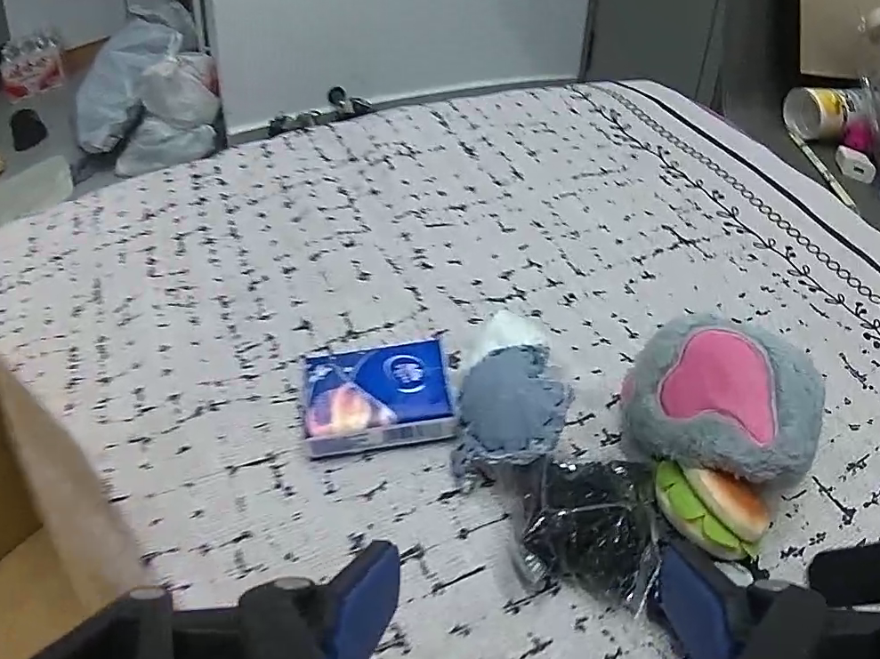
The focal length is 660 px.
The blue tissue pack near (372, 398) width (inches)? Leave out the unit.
2.8
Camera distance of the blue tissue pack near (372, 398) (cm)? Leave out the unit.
31.1
